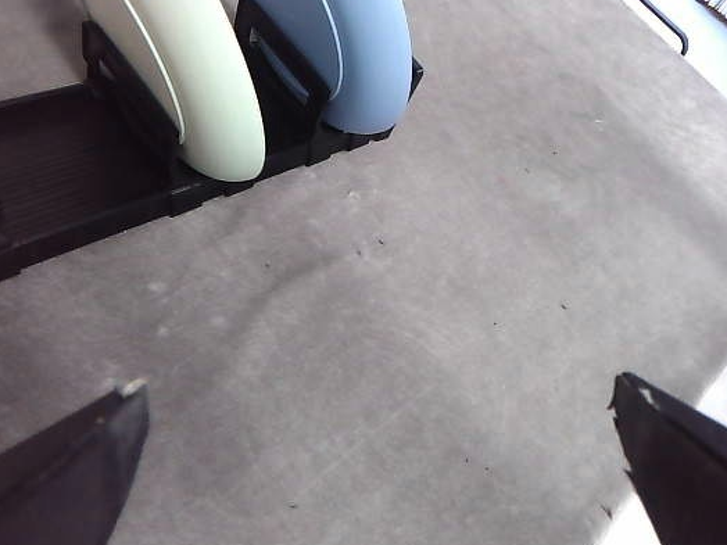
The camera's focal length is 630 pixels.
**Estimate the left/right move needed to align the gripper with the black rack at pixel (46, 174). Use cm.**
Left: 22 centimeters

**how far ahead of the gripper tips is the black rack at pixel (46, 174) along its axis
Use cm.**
Approx. 30 centimeters

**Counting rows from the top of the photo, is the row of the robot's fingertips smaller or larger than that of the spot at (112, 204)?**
Larger

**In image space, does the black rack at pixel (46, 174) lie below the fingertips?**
No

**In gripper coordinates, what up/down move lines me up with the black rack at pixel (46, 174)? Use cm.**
Down: 3 centimeters

